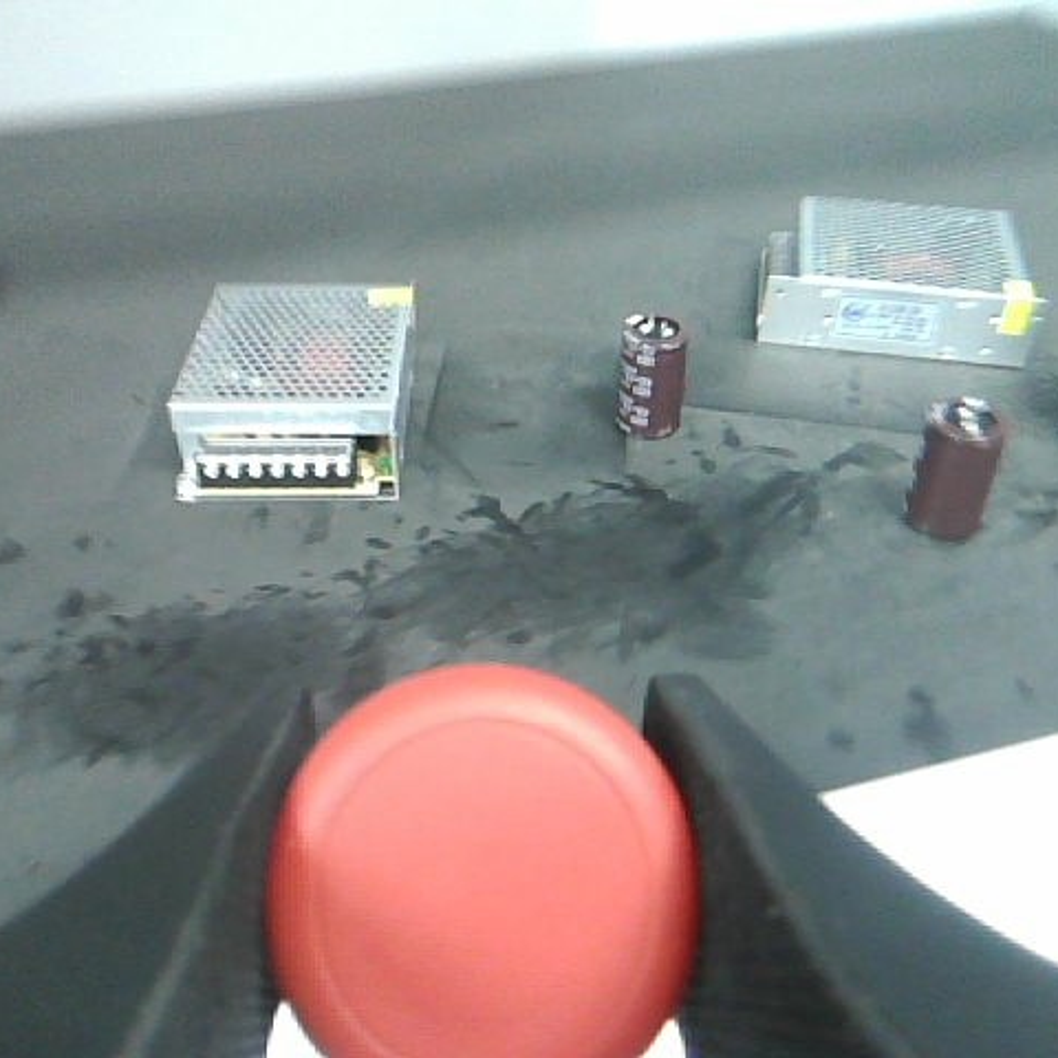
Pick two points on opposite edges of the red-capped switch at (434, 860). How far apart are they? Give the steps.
Physical size: about 3.5 cm
Endpoints: (270, 860), (695, 860)
Size in the image = 695 - 270 = 425 px
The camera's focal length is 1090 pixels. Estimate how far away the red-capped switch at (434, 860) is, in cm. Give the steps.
Distance from the camera = focal length * physical size / size in the image = 1090 * 3.5 / 425 = 9.0 cm
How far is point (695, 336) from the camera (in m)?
0.581
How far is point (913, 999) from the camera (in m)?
0.061
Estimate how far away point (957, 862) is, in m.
0.306
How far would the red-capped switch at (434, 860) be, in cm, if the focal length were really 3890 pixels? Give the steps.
Distance from the camera = focal length * physical size / size in the image = 3890 * 3.5 / 425 = 32.0 cm
